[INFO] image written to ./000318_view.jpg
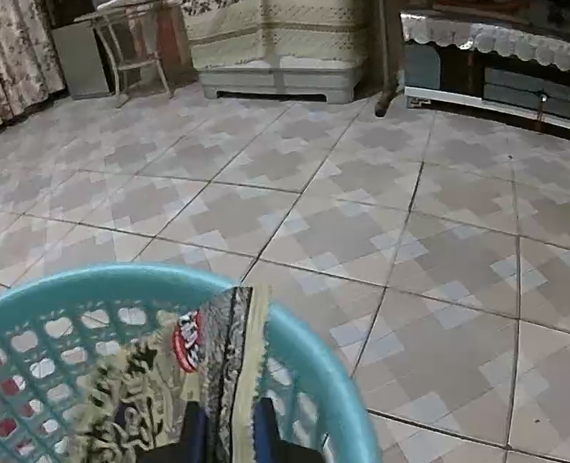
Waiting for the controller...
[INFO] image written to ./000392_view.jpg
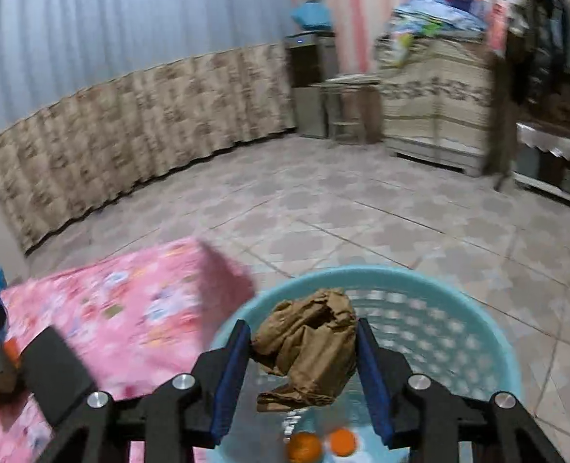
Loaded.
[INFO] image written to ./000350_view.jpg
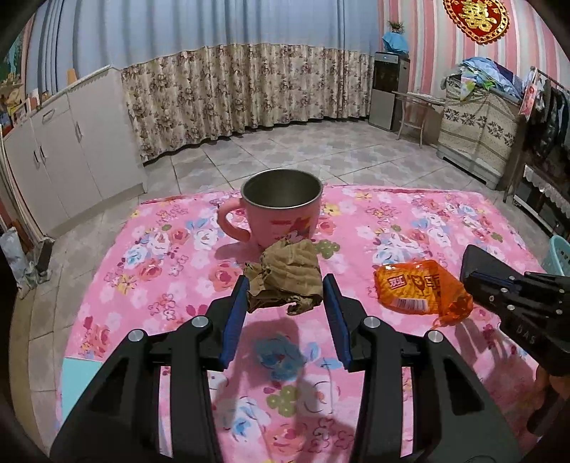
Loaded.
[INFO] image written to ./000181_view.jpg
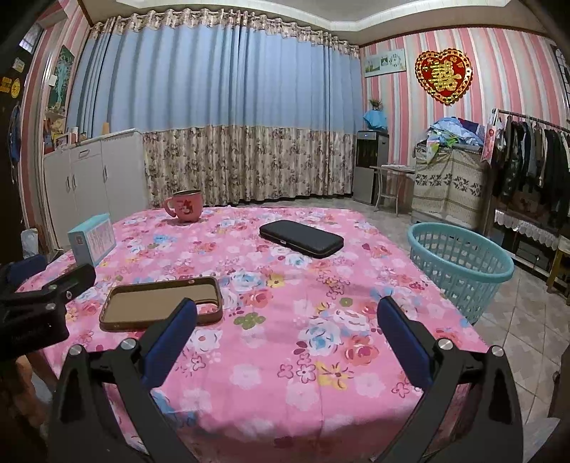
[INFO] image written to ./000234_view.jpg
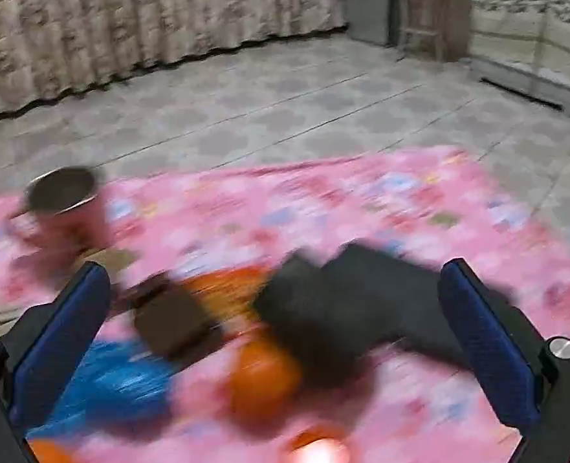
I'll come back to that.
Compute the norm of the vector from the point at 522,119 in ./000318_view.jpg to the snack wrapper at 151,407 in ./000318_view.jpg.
roughly 1.87 metres
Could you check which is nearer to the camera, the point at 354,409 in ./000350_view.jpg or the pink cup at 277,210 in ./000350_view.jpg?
Closer: the point at 354,409 in ./000350_view.jpg
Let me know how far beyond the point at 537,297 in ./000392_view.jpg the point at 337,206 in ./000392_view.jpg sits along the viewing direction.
Around 0.73 metres, I think.
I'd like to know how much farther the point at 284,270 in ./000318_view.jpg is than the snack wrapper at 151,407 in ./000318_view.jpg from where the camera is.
0.85 metres more distance.
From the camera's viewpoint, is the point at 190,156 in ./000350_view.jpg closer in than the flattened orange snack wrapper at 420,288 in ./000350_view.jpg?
no
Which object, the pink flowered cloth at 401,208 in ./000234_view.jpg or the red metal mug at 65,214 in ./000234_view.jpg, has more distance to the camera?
The pink flowered cloth, it's more distant.
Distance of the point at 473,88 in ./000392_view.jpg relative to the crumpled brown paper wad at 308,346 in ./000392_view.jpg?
Best guess: 1.85 metres.
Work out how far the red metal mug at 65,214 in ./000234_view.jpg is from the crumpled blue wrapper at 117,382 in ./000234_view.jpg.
roughly 0.15 metres
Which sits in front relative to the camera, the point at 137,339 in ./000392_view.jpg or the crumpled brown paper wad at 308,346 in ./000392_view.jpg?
The crumpled brown paper wad at 308,346 in ./000392_view.jpg is closer.
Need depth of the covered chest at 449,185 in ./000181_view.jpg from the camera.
Around 1.63 metres.
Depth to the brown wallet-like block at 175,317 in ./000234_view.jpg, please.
The depth is 0.27 metres.
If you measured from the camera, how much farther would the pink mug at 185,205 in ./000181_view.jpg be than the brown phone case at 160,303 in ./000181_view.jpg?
It's 0.27 metres farther away.
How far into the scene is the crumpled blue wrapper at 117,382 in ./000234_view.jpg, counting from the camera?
0.22 metres or so.
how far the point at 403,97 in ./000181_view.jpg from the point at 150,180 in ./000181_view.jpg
That's roughly 3.27 metres.
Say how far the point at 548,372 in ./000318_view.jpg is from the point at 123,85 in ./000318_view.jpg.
Close to 2.44 metres.
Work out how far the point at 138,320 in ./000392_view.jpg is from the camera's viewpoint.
It's 0.30 metres away.
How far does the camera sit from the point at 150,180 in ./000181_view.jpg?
Roughly 1.96 metres from the viewpoint.
